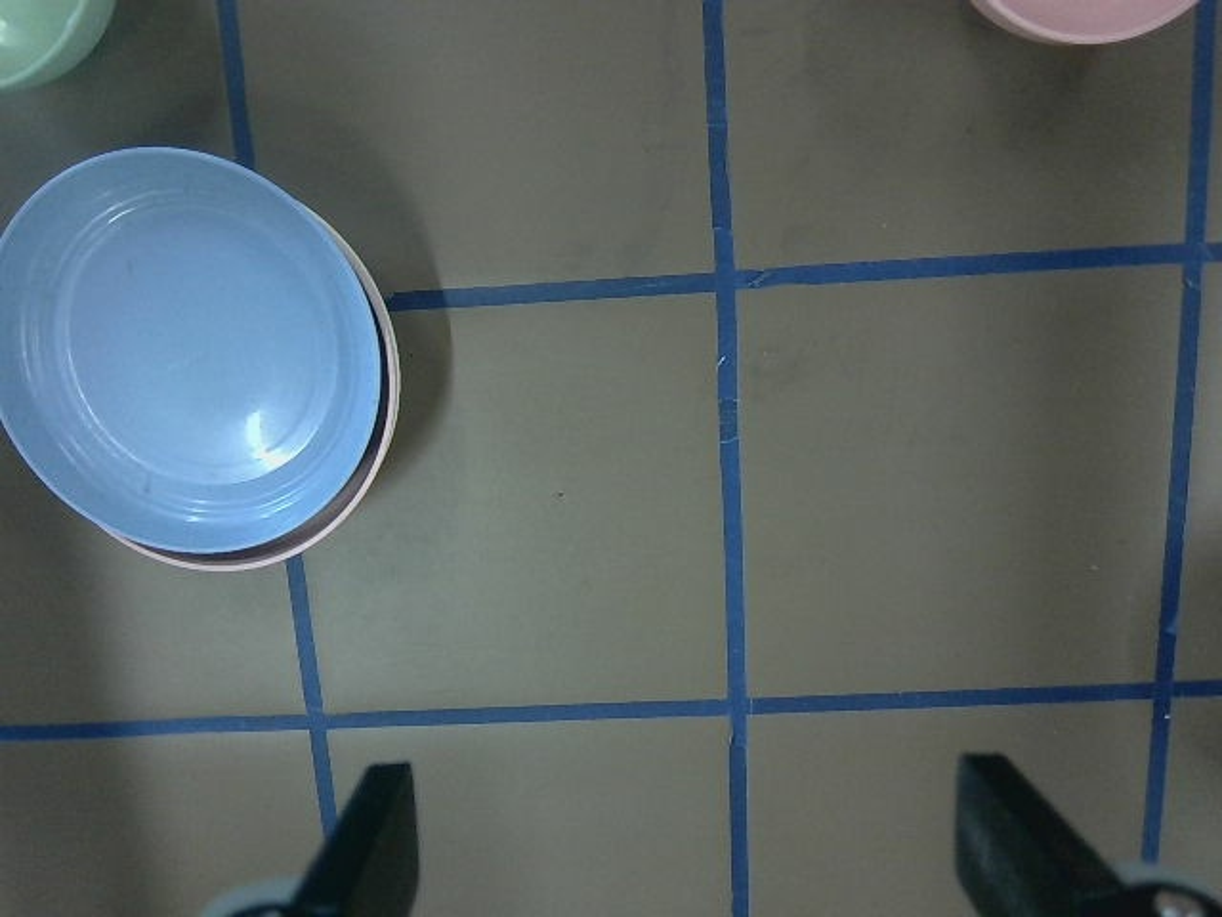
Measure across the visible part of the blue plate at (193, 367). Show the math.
Actual size ≈ 19.7 cm
Edges: (190, 151), (190, 551)
Apparent size = 551 - 151 = 400 px
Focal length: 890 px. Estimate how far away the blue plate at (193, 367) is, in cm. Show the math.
Depth = focal length × actual size / apparent size = 890 × 19.7 / 400 = 43.8 cm
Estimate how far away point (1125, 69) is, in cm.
43.3
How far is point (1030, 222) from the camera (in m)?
0.45
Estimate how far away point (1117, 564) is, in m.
0.48
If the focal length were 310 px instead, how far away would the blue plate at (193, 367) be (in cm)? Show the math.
Depth = focal length × actual size / apparent size = 310 × 19.7 / 400 = 15.3 cm
